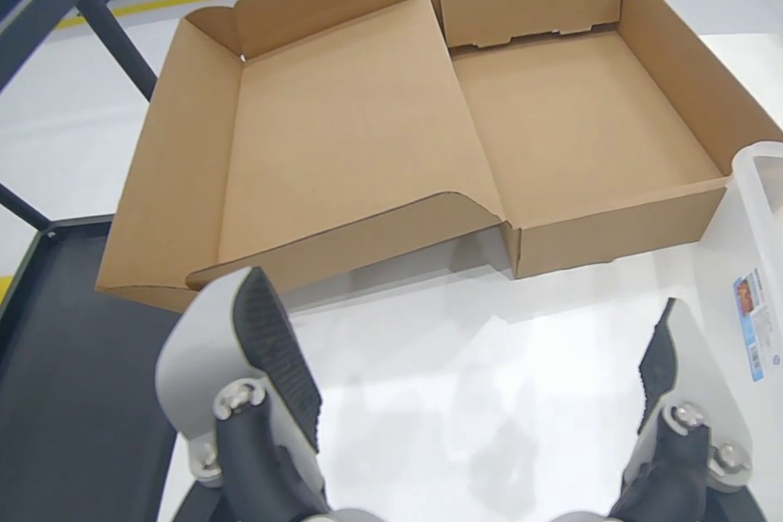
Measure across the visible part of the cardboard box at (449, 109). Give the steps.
Physical size ≈ 43.9 cm
Edge pixels: (139, 140), (737, 82)
Size in pixels = √((737 − 139)² + (140 − 82)²) = 601 px
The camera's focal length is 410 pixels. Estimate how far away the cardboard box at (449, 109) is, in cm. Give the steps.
Distance = focal length × physical size / size in pixels = 410 × 43.9 / 601 = 29.9 cm
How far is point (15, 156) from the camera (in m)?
1.053
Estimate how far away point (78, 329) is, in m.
0.337
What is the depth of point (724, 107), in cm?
31.1
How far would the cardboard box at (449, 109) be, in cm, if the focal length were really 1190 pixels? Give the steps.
Distance = focal length × physical size / size in pixels = 1190 × 43.9 / 601 = 86.9 cm
